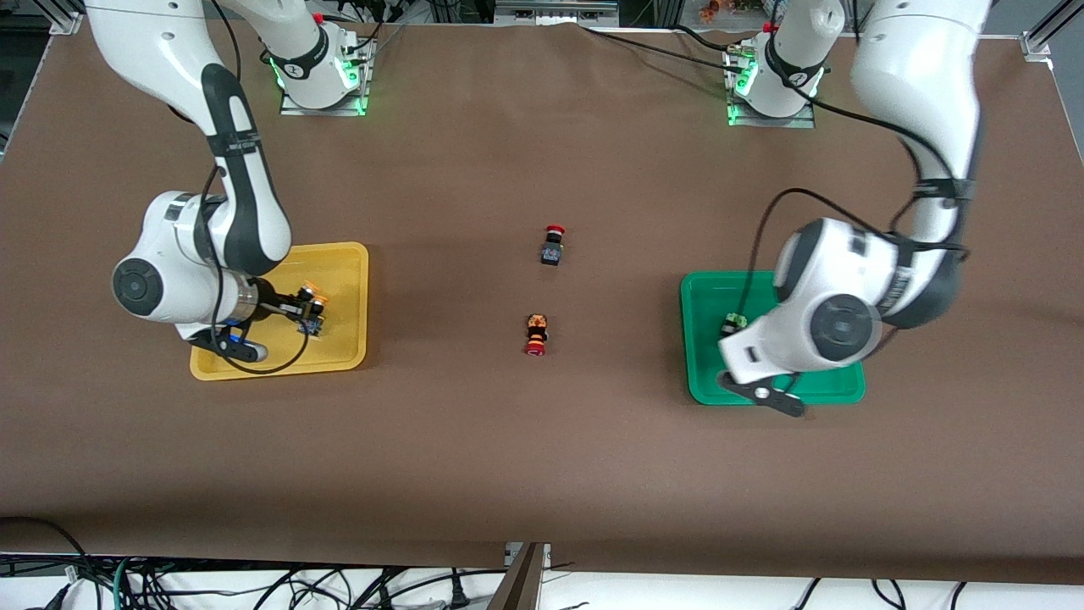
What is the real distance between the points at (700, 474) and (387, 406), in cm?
59.3
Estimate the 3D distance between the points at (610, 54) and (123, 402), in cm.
124.3
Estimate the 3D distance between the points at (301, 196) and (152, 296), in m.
0.563
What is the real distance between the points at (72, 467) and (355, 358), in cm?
53.5
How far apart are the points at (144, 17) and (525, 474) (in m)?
0.839
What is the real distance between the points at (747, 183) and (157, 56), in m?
1.047
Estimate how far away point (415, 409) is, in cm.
103.9
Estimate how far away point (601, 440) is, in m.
1.021
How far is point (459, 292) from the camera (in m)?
1.116
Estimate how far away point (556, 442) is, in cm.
102.2
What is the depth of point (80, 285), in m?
1.122
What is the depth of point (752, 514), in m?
0.982
